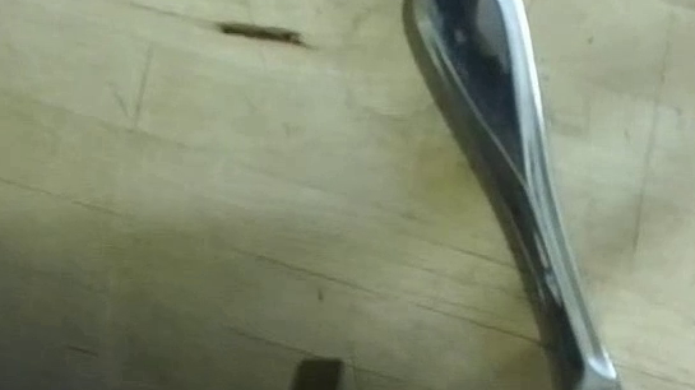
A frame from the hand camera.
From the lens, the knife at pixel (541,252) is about 23.7 cm away.
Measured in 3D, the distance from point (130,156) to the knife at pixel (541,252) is 10.9 cm.
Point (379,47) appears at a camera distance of 23.4 cm.
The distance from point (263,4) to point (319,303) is 7.9 cm.
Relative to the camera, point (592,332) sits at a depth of 24.1 cm.
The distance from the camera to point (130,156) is 24.8 cm.
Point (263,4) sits 23.4 cm from the camera.
